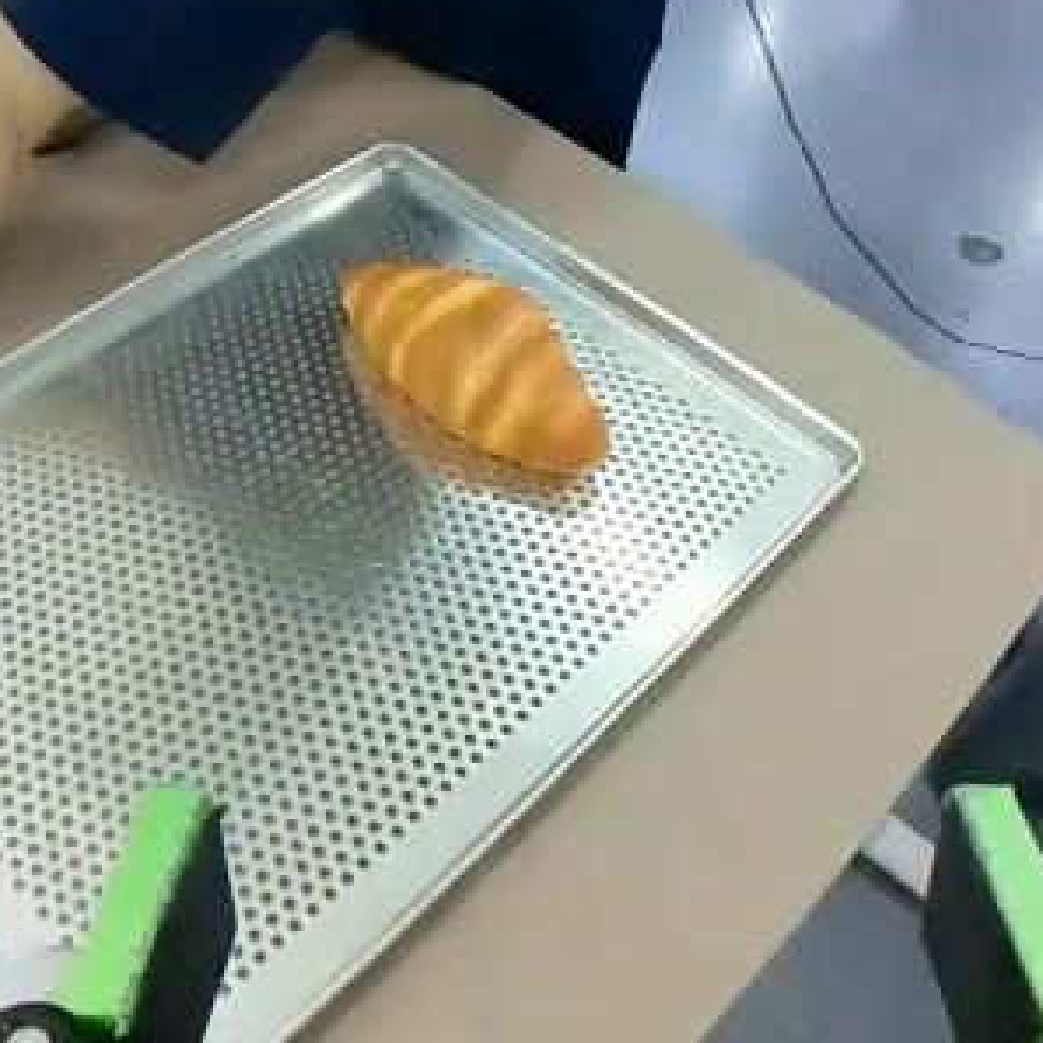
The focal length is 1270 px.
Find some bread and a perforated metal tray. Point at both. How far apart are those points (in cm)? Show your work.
Bread: at (463, 341), depth ≈ 51.9 cm
Perforated metal tray: at (169, 551), depth ≈ 48.7 cm
Gap across the image ≈ 14.4 cm
Depth gap = 51.9 - 48.7 = 3.2 cm
Total distance = √(gap across the image² + depth gap²) = √(14.4² + 3.2²) = 14.8 cm
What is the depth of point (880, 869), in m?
1.37
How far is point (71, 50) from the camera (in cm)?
46.6
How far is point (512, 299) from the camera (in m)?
0.54
